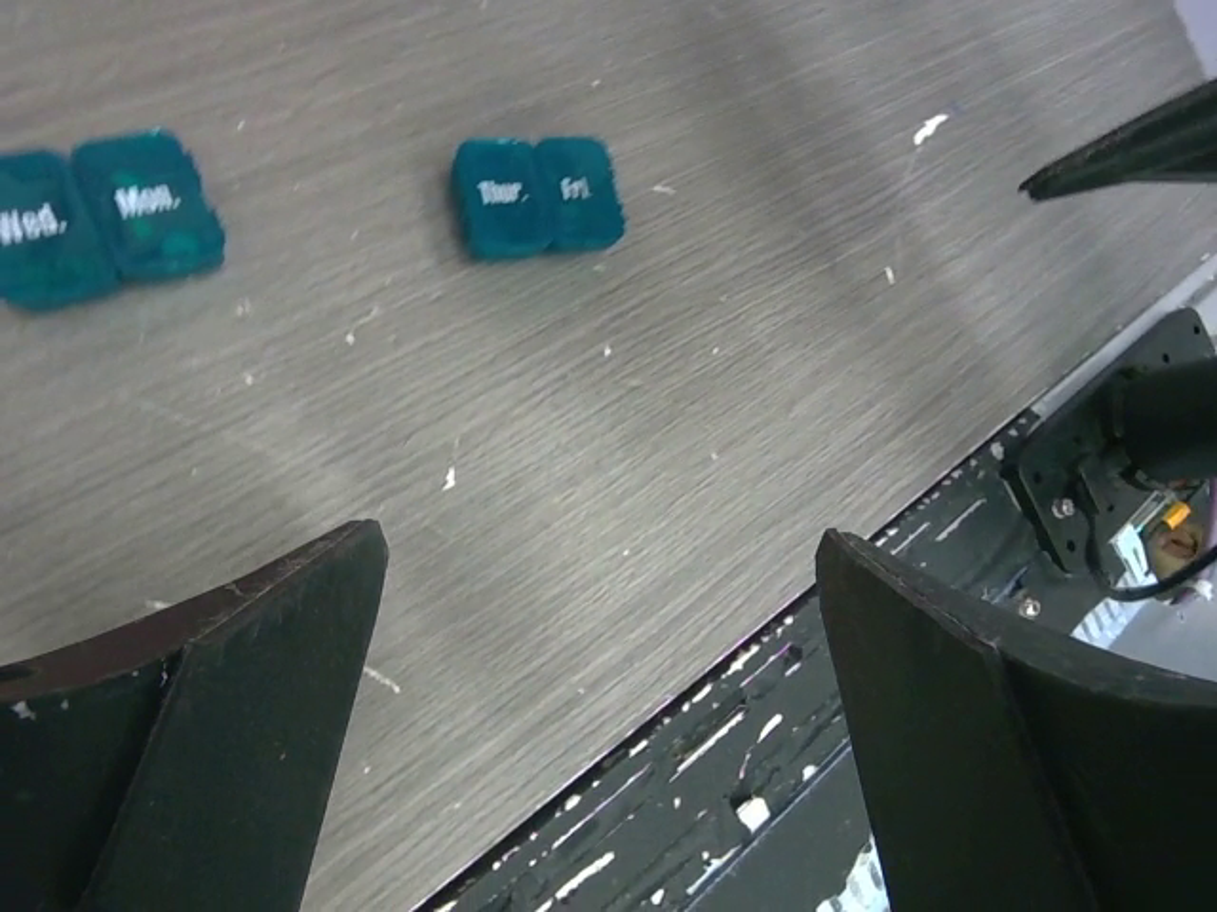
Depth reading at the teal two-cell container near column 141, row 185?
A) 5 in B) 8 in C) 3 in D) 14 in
B)

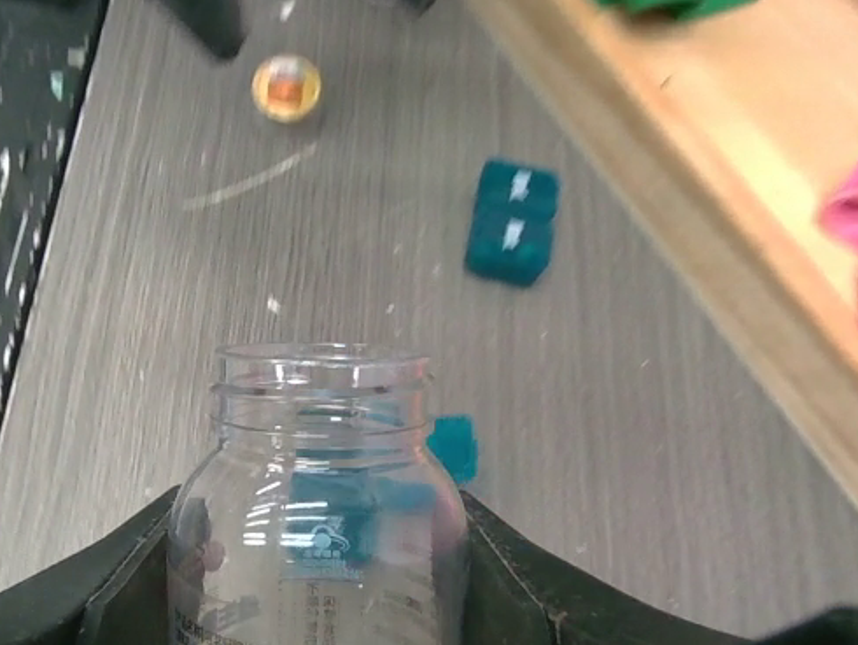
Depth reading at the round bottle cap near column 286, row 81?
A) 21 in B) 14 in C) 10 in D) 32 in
B)

